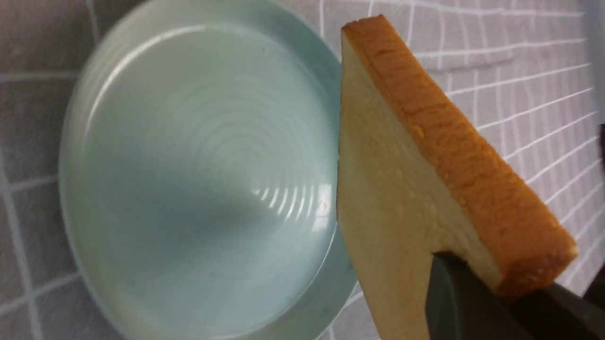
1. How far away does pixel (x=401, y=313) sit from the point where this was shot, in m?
about 0.153 metres
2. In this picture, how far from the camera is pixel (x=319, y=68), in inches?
about 10.2 inches
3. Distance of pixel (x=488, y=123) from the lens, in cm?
about 49.9 centimetres
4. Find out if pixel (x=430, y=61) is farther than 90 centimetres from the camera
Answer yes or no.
no
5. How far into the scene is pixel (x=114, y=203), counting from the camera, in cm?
about 17.3 centimetres
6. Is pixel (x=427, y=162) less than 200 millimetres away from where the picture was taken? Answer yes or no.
yes
